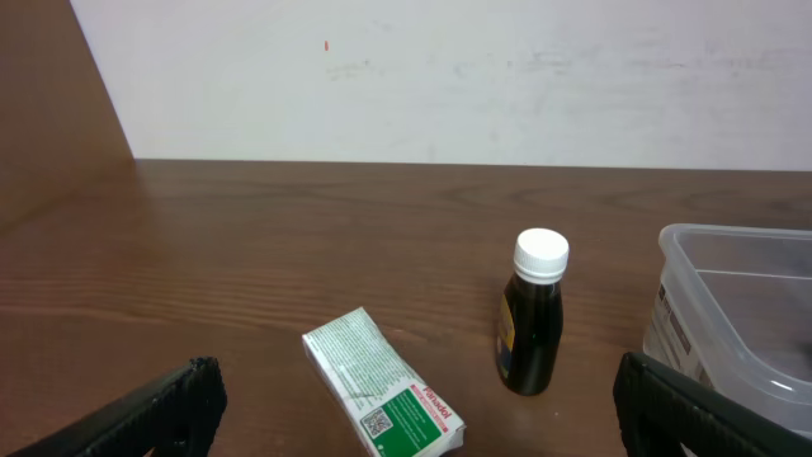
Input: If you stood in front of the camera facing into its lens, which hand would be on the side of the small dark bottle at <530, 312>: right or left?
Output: left
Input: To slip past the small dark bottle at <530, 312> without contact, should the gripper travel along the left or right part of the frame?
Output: left
